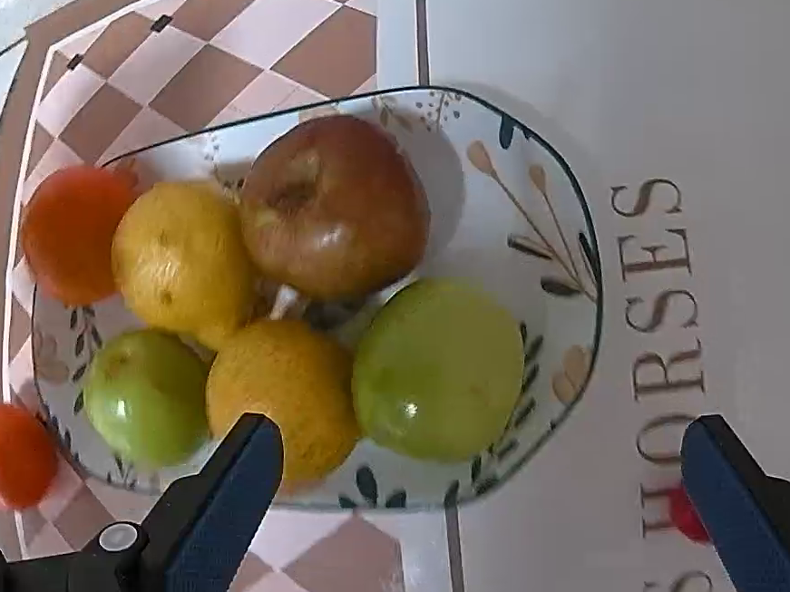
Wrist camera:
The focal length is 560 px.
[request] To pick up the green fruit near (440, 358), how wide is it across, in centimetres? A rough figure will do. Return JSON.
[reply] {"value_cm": 5}
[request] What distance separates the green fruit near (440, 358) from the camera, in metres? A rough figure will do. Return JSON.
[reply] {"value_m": 0.16}
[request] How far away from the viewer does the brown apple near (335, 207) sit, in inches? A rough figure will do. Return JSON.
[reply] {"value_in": 7}
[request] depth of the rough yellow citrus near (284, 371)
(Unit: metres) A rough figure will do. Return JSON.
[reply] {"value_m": 0.17}
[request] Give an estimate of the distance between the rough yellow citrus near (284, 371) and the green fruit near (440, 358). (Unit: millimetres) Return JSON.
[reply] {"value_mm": 50}
